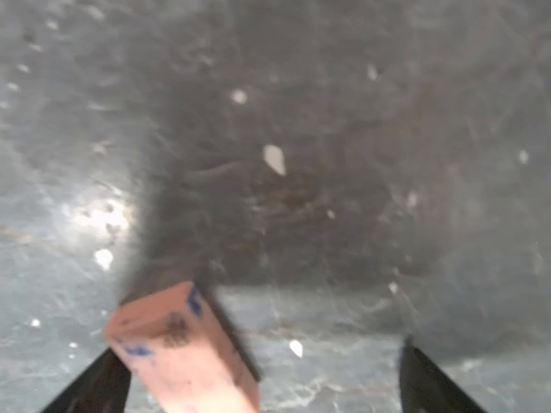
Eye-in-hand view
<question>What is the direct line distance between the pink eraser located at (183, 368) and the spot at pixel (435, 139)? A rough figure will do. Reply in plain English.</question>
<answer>Roughly 8 cm in a straight line.</answer>
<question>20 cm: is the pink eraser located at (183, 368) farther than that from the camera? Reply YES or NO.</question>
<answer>NO.</answer>
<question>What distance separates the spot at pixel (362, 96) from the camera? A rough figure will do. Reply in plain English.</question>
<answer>Roughly 6 cm.</answer>
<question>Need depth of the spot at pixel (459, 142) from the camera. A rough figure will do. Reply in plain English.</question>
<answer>About 7 cm.</answer>
